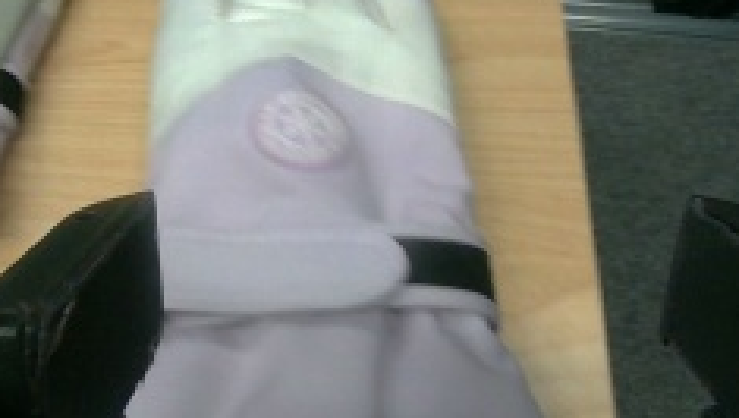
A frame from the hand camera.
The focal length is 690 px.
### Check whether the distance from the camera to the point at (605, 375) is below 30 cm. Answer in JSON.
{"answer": true}

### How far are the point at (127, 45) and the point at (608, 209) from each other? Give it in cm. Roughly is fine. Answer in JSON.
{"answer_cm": 83}

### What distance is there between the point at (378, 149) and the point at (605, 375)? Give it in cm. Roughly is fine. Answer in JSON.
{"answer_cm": 9}

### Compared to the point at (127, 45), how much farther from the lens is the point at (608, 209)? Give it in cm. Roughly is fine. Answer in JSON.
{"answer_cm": 70}

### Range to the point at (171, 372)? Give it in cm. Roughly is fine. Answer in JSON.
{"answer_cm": 16}

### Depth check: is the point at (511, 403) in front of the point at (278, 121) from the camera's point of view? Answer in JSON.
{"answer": true}

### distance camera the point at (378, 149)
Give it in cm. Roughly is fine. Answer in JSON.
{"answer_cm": 21}

